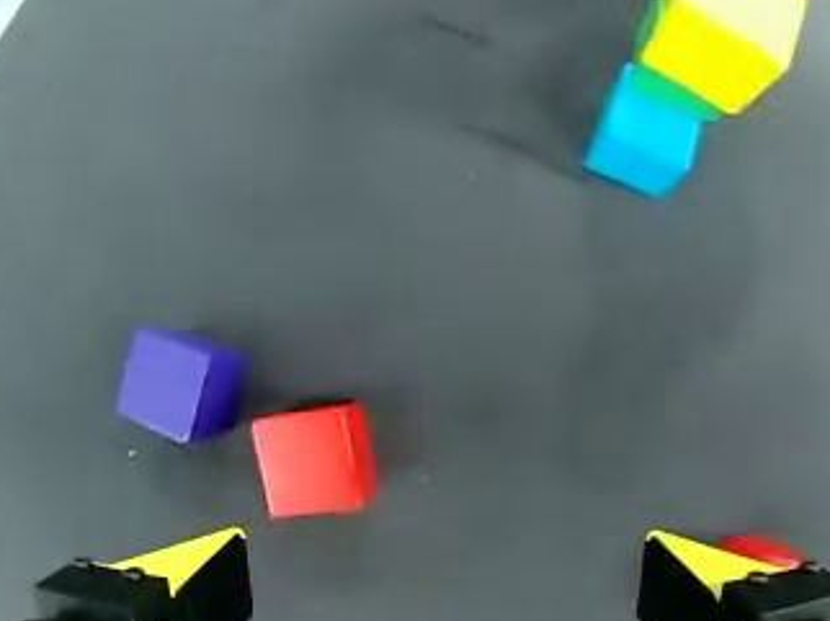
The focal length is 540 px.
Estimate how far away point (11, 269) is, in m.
0.191
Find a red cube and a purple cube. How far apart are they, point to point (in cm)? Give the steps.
Red cube: pixel (313, 459), depth ≈ 15.3 cm
Purple cube: pixel (179, 380), depth ≈ 15.5 cm
Gap in the image plane ≈ 5.0 cm
Depth gap = 15.5 - 15.3 = 0.2 cm
Total distance = sqrt(gap in the image plane^2 + depth gap^2) = sqrt(5.0^2 + 0.2^2) = 5.0 cm
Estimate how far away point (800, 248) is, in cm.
18.0
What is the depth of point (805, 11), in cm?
18.5
